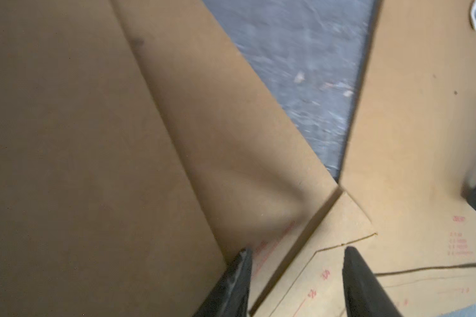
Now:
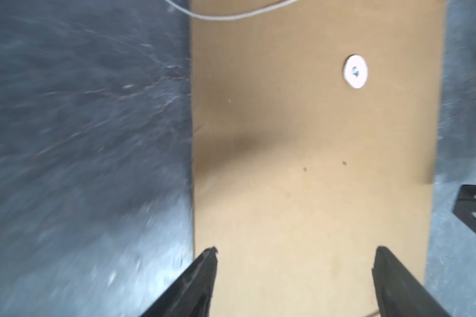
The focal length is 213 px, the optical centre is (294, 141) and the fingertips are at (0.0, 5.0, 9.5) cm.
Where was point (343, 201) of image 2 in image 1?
[449, 129]
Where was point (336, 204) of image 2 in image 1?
[444, 128]
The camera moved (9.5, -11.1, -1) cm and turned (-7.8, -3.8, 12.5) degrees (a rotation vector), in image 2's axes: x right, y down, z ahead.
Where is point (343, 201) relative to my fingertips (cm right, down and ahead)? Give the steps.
Match in image 1: (449, 129)
Lens distortion: small
Corrected for the turn = (449, 129) rotated by (7.8, 3.8, -12.5) degrees = (466, 60)
Shift in y = 60 - 201 = -141 px
Pixels from centre = 60 - 141 = -81 px
Depth = (focal length * move down - pixels from centre * move ahead) / shift = (213 * (-11.1) - (-81) * (-1)) / (-141) = (-2364.3 - 81) / (-141) = -2445.3 / (-141) = 17.3 cm
Right of the camera ~ 4.0 cm
Down from the camera ~ 4.5 cm
From the fingertips = (right, down, depth) - fingertips = (4.0, 4.5, 17.3) - (0.0, 5.0, 9.5) = (4.0, -0.5, 7.8) cm
Between the fingers? no
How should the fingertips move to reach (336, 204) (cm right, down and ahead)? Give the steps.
Match in image 1: (444, 128)
Lens distortion: small
Corrected for the turn = (444, 128) rotated by (7.8, 3.8, -12.5) degrees = (461, 60)
Shift in y = 60 - 204 = -144 px
Pixels from centre = 60 - 141 = -81 px
Depth = (focal length * move down - pixels from centre * move ahead) / shift = (213 * (-11.1) - (-81) * (-1)) / (-144) = (-2364.3 - 81) / (-144) = -2445.3 / (-144) = 17.0 cm
Right of the camera ~ 3.3 cm
Down from the camera ~ 4.7 cm
From the fingertips = (right, down, depth) - fingertips = (3.3, 4.7, 17.0) - (0.0, 5.0, 9.5) = (3.3, -0.3, 7.5) cm
Between the fingers? no
